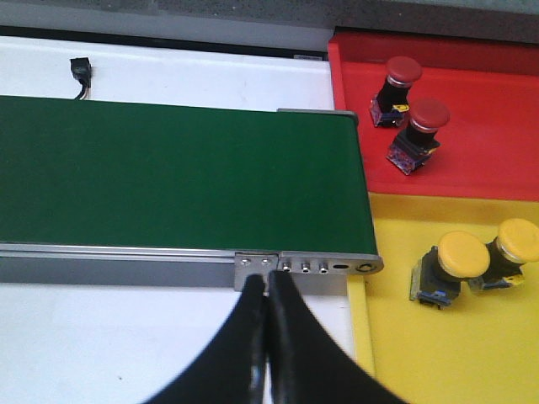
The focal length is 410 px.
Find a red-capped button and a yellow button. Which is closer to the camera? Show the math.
Red-capped button: at (402, 67), depth: about 43.3 cm
Yellow button: at (463, 254), depth: about 31.0 cm
Compare the depths: 31.0 < 43.3
Closer to the camera: yellow button
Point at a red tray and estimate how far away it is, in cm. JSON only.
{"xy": [485, 82], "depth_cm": 54.7}
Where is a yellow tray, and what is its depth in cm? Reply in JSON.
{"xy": [470, 351], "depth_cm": 34.4}
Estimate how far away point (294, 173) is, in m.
0.354
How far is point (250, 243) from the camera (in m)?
0.313
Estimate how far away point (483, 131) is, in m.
0.493
